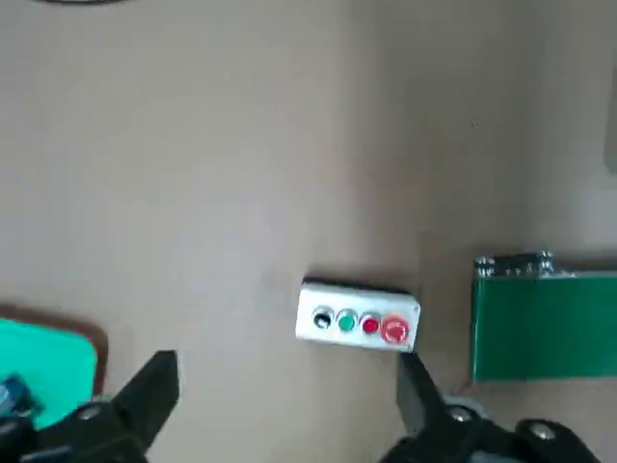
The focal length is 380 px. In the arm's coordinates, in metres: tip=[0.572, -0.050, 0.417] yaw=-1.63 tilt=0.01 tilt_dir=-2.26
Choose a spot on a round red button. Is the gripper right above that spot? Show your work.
Round red button: pixel (395, 327)
Spot straight below the gripper: (307, 233)
Error right in the image: about 0.120 m
Error up in the image: about -0.119 m
Image right, in the arm's axes = (cos(yaw), sin(yaw)) = (cos(-1.63), sin(-1.63)) = (-0.059, -0.998)
Image up, in the arm's axes = (-sin(yaw), cos(yaw)) = (0.998, -0.059)
Move = error right * image right + error up * image up = 0.120 * (-0.059, -0.998) + (-0.119) * (0.998, -0.059) = (-0.126, -0.113) m
Target = tip + move = (0.572, -0.050) + (-0.126, -0.113) = (0.446, -0.163) m
Distance to move = sqrt((-0.126)^2 + (-0.113)^2) = 0.169 m
Lined up (within 0.02 m)? 0.169 >= 0.02, so no
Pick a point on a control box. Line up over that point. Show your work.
Control box: pixel (337, 313)
Spot straight below the gripper: (307, 233)
Error right in the image: about 0.043 m
Error up in the image: about -0.106 m
Image right, in the arm's axes = (cos(yaw), sin(yaw)) = (cos(-1.63), sin(-1.63)) = (-0.059, -0.998)
Image up, in the arm's axes = (-sin(yaw), cos(yaw)) = (0.998, -0.059)
Move = error right * image right + error up * image up = 0.043 * (-0.059, -0.998) + (-0.106) * (0.998, -0.059) = (-0.108, -0.037) m
Target = tip + move = (0.572, -0.050) + (-0.108, -0.037) = (0.464, -0.087) m
Distance to move = sqrt((-0.108)^2 + (-0.037)^2) = 0.114 m
Lined up before the move (within 0.02 m)? 0.114 >= 0.02, so no
